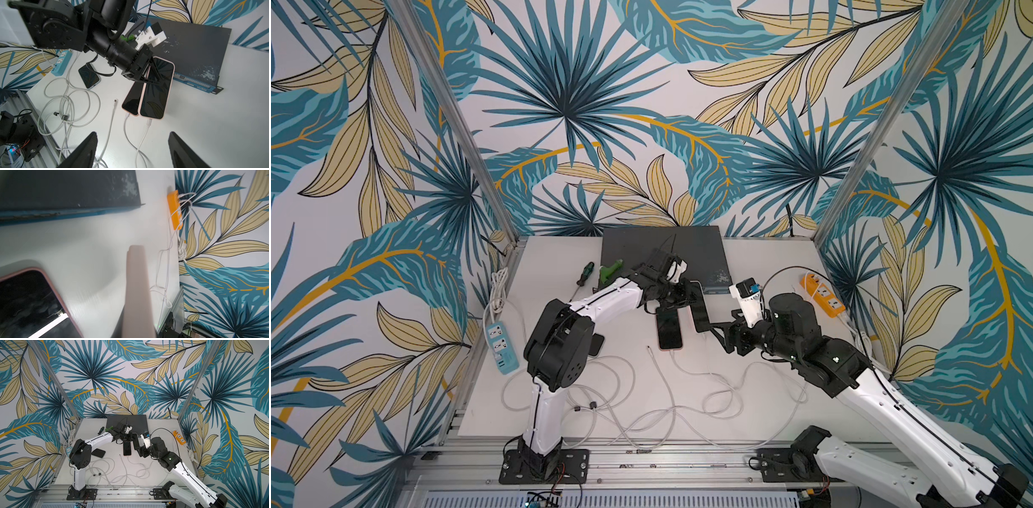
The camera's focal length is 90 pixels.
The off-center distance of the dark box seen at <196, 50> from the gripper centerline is 9.8 inches right.
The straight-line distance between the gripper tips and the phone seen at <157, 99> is 6.6 inches.
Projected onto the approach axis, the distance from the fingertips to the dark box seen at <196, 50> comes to 12.8 inches.
